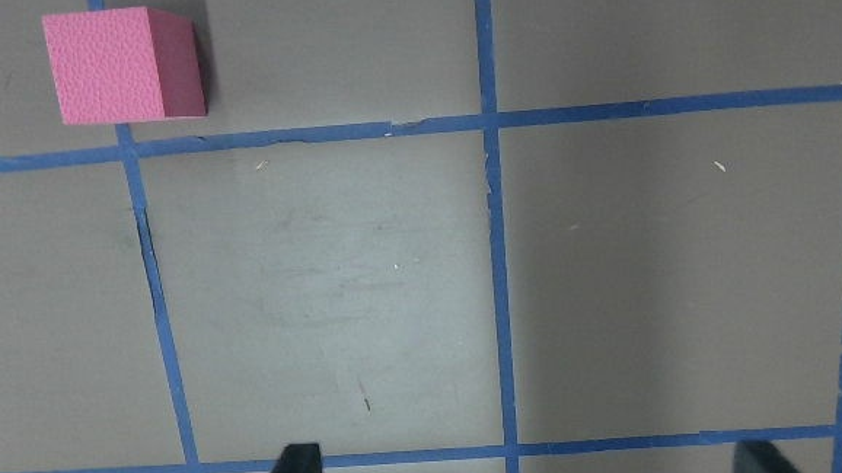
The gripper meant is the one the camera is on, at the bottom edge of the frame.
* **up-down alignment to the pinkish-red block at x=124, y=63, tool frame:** up 113 millimeters
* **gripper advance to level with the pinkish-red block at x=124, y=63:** 234 millimeters
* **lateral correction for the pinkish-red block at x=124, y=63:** left 209 millimeters
